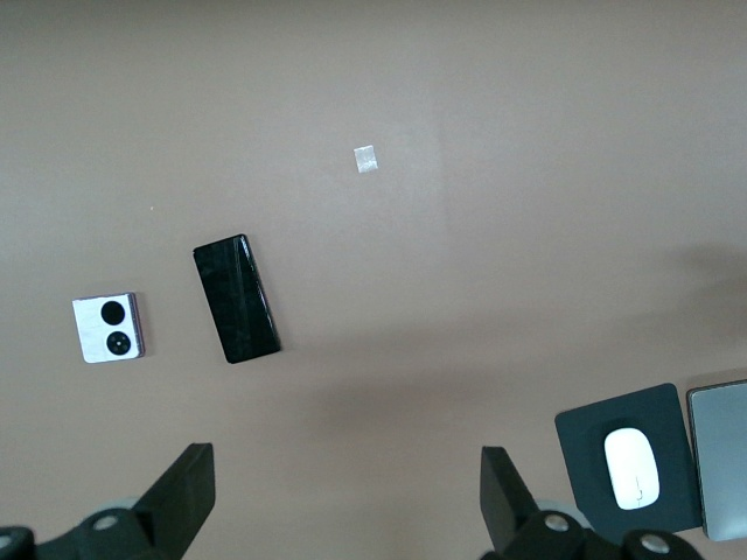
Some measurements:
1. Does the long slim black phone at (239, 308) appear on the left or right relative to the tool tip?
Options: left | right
left
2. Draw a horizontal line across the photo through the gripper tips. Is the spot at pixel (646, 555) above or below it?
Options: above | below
below
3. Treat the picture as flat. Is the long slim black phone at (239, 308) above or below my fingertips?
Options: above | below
above
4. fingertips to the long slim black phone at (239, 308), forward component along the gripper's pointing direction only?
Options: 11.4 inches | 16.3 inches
16.3 inches
